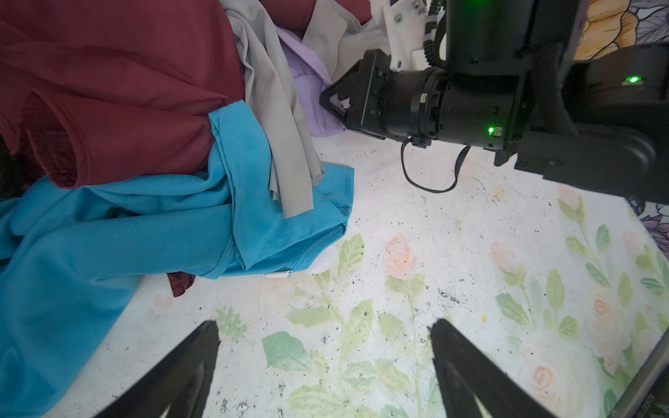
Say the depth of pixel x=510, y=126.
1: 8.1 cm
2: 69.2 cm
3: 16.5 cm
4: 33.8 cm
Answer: 3
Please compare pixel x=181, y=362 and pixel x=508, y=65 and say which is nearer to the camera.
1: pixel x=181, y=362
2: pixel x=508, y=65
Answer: 1
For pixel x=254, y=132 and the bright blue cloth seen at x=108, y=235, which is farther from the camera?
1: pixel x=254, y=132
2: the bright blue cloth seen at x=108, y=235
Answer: 1
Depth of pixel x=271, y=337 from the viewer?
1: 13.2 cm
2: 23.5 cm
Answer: 2
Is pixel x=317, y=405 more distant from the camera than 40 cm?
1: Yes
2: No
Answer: 2
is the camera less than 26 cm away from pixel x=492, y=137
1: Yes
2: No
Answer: 1
